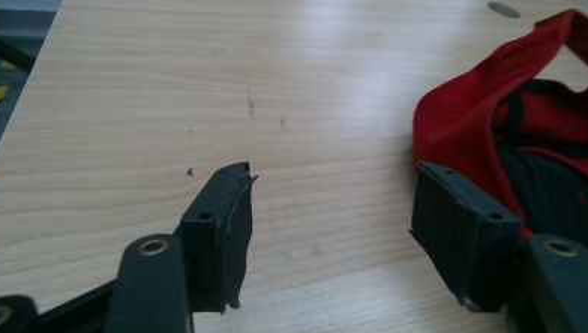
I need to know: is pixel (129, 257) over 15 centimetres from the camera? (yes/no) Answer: no
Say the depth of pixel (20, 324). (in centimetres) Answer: 5.1
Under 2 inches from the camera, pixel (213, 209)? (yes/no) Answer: no
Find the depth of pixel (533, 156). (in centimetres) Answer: 22.4
